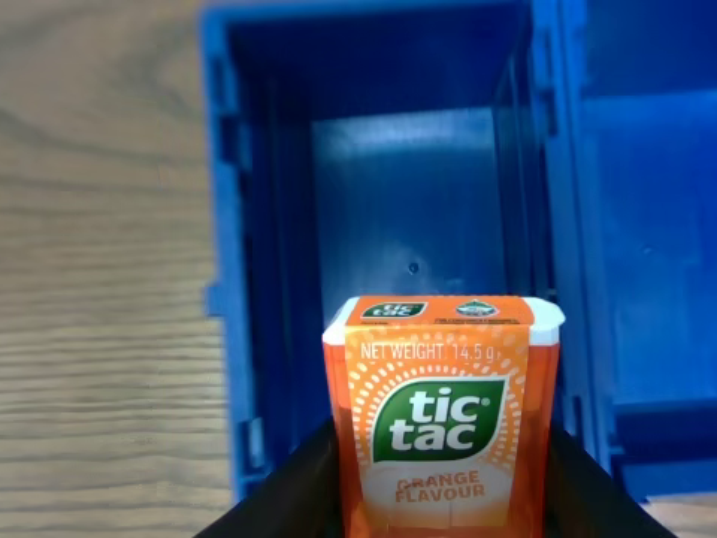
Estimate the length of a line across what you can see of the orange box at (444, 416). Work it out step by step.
True size ≈ 3.5 cm
Opposite edges: (335, 416), (550, 416)
Size in pixels = 550 - 335 = 215 px
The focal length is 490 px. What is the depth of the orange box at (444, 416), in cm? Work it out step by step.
Depth = focal length · true size / size in pixels = 490 · 3.5 / 215 = 8.0 cm
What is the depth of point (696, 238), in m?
0.212
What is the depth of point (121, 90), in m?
0.219
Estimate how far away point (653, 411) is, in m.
0.209
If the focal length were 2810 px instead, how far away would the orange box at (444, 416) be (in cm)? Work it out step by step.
Depth = focal length · true size / size in pixels = 2810 · 3.5 / 215 = 45.7 cm
